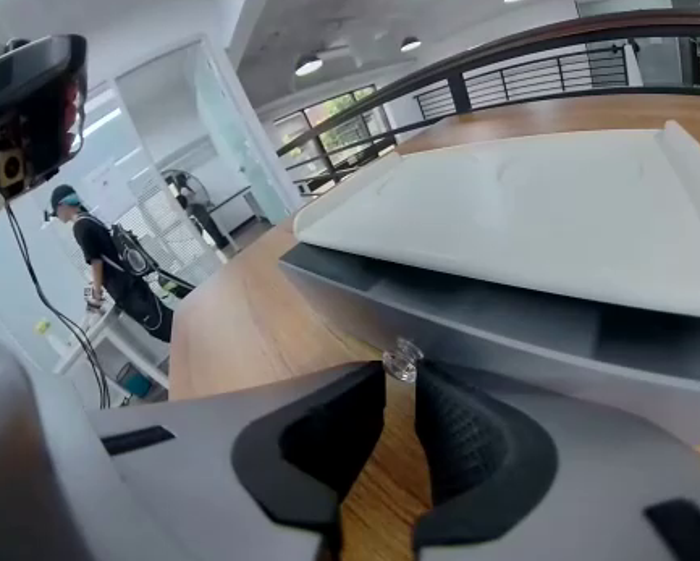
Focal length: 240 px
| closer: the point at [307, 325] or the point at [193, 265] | The point at [307, 325]. |
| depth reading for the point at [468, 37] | 4.00 m. |
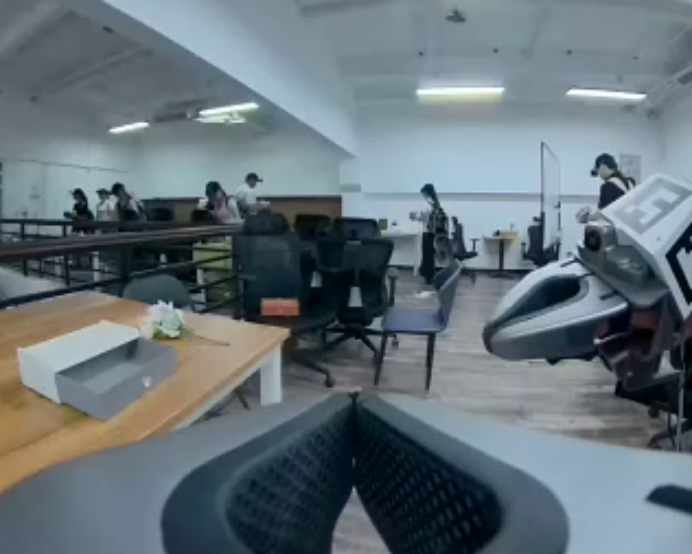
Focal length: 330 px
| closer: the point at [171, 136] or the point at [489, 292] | The point at [489, 292]. |
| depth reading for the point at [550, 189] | 2.77 m. |
